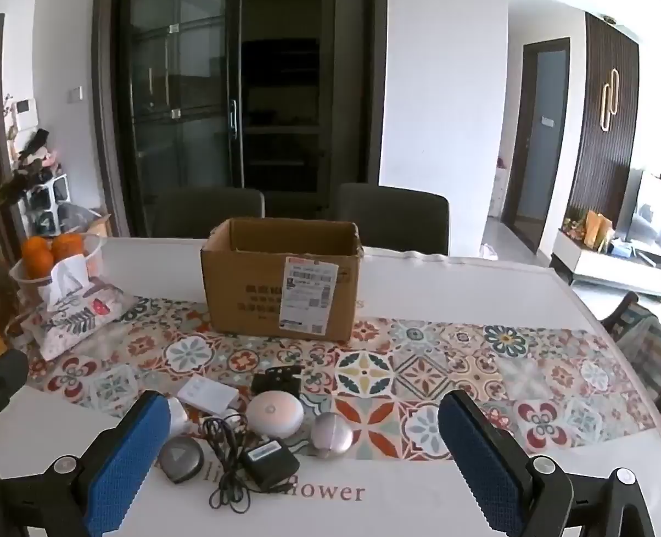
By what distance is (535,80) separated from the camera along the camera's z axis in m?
2.851

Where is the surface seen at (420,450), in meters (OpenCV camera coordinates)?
(0.116, 0.221, 0.365)

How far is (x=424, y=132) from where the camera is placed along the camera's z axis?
58.62 inches

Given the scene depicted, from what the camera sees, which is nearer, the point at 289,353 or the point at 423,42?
the point at 289,353

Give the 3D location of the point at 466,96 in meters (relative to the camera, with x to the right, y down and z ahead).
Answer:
(0.659, -0.829, 1.385)

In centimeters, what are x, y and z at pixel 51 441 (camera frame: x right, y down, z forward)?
(-38.0, 23.0, 29.8)

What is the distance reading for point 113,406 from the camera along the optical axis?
37.9 cm

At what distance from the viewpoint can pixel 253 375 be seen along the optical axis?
43.6cm

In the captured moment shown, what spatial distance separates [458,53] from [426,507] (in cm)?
169.6

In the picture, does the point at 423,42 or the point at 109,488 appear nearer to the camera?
the point at 109,488

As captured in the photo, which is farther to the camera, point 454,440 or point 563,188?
point 563,188

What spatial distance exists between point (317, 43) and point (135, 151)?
3.928ft

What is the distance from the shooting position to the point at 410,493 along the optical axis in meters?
0.313

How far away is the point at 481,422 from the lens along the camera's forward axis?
0.282 feet

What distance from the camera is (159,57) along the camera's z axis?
55.72 inches

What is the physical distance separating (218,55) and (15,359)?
1.810 m

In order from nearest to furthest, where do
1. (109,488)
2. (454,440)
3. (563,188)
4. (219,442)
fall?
(109,488)
(454,440)
(219,442)
(563,188)

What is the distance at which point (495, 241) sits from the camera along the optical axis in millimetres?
3068

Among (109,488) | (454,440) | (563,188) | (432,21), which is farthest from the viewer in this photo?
(563,188)

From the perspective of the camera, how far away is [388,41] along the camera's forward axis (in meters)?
1.285

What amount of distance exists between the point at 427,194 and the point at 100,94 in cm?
178.2

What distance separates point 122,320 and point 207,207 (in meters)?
0.465

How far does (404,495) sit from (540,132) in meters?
4.066
